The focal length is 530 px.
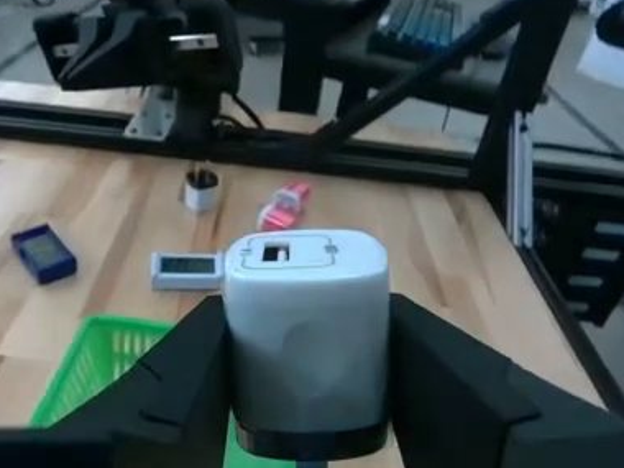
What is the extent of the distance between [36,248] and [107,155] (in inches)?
7.93

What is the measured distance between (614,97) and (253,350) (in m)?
4.094

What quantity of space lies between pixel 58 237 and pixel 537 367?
0.414 metres

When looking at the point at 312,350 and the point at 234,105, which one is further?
the point at 234,105

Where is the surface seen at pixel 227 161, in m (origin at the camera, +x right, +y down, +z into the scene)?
(-0.103, -0.087, 0.633)

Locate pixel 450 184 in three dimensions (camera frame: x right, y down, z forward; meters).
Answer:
(0.167, -0.060, 0.665)

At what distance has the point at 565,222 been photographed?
688mm

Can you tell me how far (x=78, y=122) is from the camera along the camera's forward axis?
0.644m

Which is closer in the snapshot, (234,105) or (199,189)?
(199,189)

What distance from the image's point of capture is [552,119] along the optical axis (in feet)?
10.198

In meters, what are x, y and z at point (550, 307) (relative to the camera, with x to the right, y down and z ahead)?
(0.215, 0.067, 0.504)

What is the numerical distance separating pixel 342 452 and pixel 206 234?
0.441m

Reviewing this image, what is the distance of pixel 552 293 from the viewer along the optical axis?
520mm

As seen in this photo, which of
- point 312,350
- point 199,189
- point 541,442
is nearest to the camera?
point 541,442

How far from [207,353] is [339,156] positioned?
0.584 meters

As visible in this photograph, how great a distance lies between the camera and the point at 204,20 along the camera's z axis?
40.1 centimetres

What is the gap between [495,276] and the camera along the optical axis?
0.532 metres

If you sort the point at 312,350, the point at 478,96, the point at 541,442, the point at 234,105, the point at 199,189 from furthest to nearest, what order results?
the point at 478,96 → the point at 234,105 → the point at 199,189 → the point at 312,350 → the point at 541,442

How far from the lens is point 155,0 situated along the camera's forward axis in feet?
1.361

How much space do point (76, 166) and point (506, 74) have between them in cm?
48.9

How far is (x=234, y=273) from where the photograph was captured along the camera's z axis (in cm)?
8.6

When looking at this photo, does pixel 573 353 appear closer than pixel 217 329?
No

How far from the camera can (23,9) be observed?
3.761m
